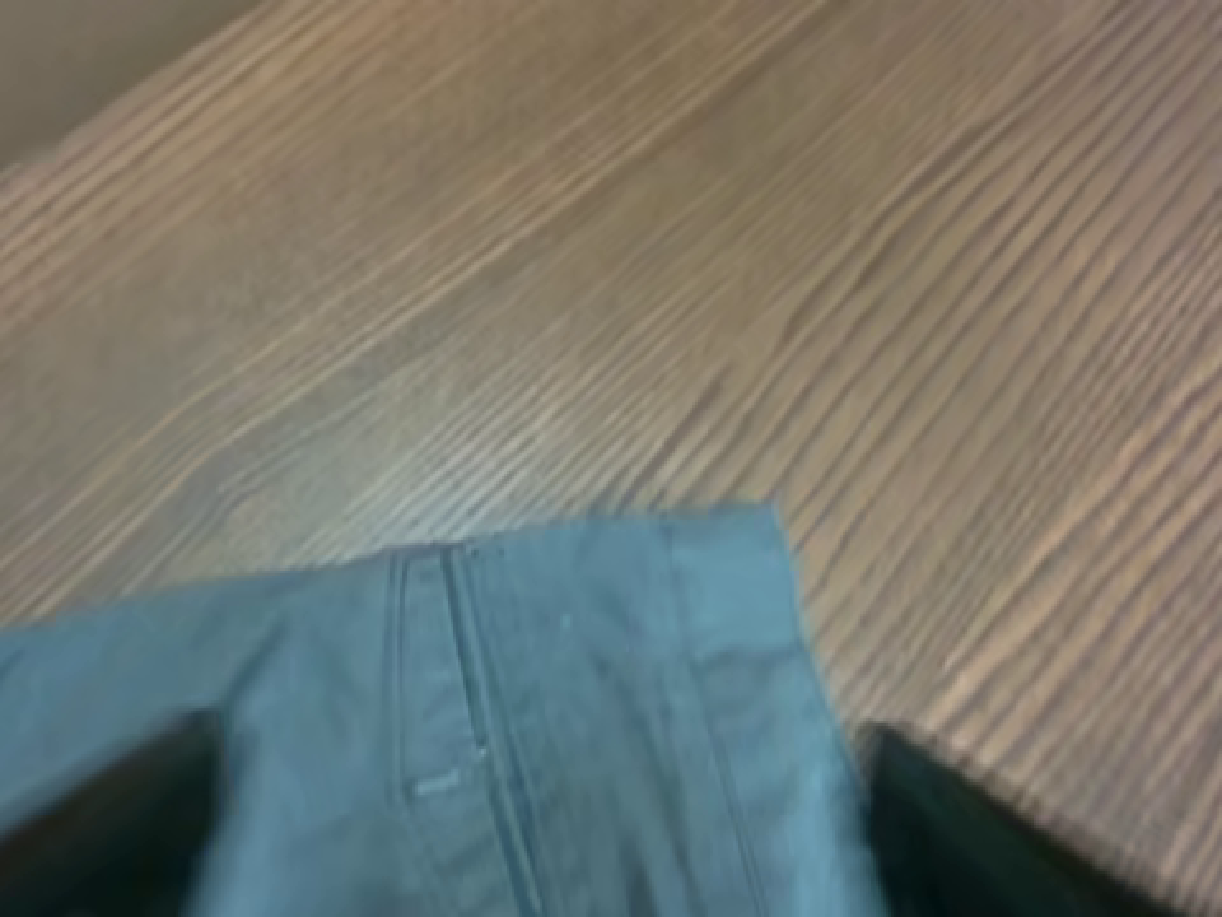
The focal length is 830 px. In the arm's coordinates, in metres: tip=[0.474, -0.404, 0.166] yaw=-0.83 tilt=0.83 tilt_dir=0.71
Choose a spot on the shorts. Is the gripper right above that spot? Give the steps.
Shorts: pixel (546, 689)
Spot straight below the gripper: (524, 772)
Error right in the picture ≈ 0.006 m
Error up in the picture ≈ 0.024 m
Picture right, in the arm's axes = (cos(yaw), sin(yaw)) = (cos(-0.83), sin(-0.83)) = (0.675, -0.738)
Picture up, in the arm's axes = (-sin(yaw), cos(yaw)) = (0.738, 0.675)
Move = error right × picture right + error up × picture up = 0.006 × (0.675, -0.738) + 0.024 × (0.738, 0.675) = (0.022, 0.012) m
Goal = tip + move = (0.474, -0.404) + (0.022, 0.012) = (0.496, -0.392) m
Distance to move = √(0.022² + 0.012²) = 0.025 m
Lined up (within 0.02 m)? 0.025 ≥ 0.02, so no
